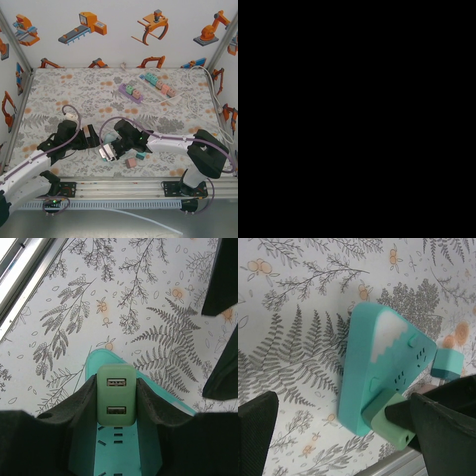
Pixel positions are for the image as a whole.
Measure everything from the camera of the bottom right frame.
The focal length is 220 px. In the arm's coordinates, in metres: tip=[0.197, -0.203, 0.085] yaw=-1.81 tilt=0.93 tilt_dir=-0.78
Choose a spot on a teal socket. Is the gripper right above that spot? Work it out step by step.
Teal socket: pixel (373, 369)
Going straight down, the gripper lands at: (299, 380)
Error right in the image ≈ 0.053 m
Error up in the image ≈ 0.013 m
Image right, in the arm's axes = (cos(yaw), sin(yaw)) = (cos(-1.81), sin(-1.81)) = (-0.237, -0.972)
Image up, in the arm's axes = (-sin(yaw), cos(yaw)) = (0.972, -0.237)
Move = error right × image right + error up × image up = 0.053 × (-0.237, -0.972) + 0.013 × (0.972, -0.237) = (0.000, -0.055) m
Target = tip + move = (0.197, -0.203) + (0.000, -0.055) = (0.197, -0.258) m
Length of the move = √(0.000² + (-0.055)²) = 0.055 m
Lined up (within 0.02 m)? 0.055 ≥ 0.02, so no
